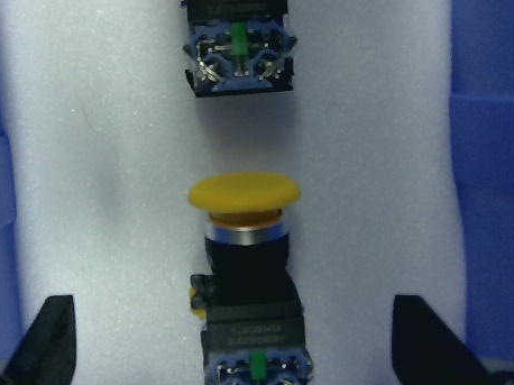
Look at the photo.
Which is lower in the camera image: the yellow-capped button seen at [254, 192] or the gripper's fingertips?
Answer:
The gripper's fingertips.
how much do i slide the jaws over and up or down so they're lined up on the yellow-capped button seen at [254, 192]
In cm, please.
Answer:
Right by 0.6 cm, up by 3.0 cm.
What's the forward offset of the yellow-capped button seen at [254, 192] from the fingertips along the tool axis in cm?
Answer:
2.0 cm.
